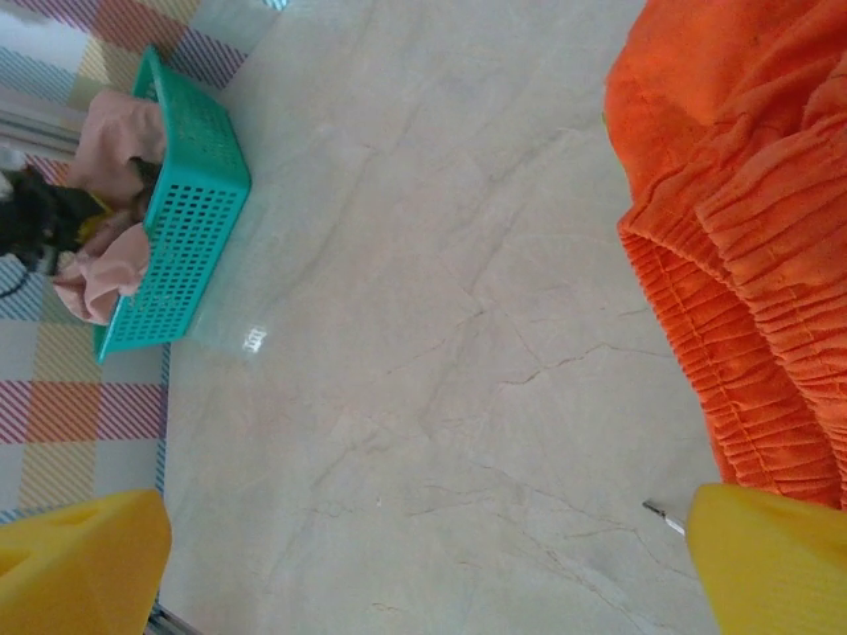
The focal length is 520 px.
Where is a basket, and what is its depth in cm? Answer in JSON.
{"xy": [185, 212], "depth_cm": 57.4}
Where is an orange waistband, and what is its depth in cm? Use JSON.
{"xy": [755, 265], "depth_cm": 11.8}
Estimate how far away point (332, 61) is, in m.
0.495
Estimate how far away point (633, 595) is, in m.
0.231
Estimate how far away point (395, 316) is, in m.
0.381
